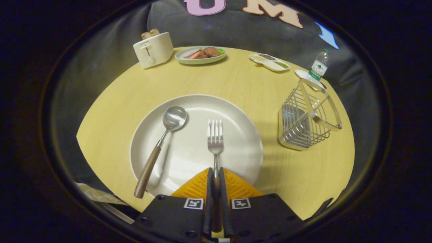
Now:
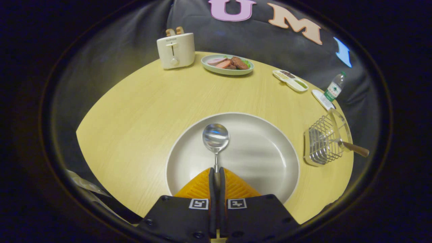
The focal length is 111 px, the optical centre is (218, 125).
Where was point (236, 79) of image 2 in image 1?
[208, 67]
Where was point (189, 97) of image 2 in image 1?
[162, 89]
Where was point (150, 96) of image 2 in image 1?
[131, 95]
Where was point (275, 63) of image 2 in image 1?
[254, 49]
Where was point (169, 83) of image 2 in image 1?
[147, 80]
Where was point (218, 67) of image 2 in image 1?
[190, 59]
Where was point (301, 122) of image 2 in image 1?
[276, 100]
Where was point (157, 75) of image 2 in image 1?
[139, 75]
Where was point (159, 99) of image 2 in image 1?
[138, 95]
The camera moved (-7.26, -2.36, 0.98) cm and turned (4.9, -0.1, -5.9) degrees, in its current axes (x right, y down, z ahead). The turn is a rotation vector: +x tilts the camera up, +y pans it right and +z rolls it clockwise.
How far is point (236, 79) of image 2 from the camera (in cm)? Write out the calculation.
Same point in image 1: (208, 67)
Lens distortion: too large to triangulate
Depth ~ 32.6 cm
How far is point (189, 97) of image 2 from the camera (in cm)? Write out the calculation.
Same point in image 1: (162, 89)
Lens distortion: too large to triangulate
Depth ~ 26.6 cm
